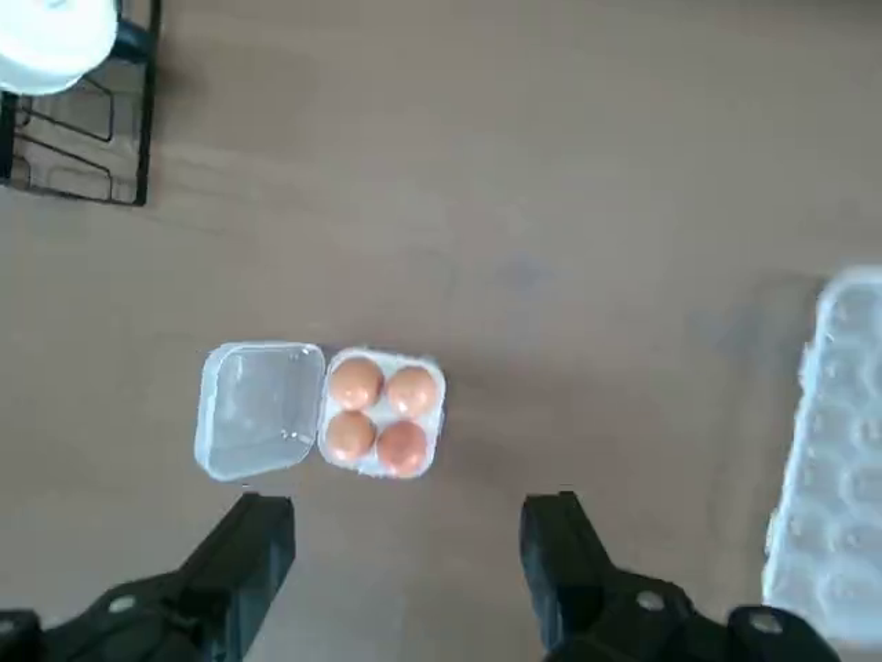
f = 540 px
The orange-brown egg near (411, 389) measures 4.1 centimetres across.
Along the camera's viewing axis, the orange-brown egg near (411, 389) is 43.9 centimetres out.
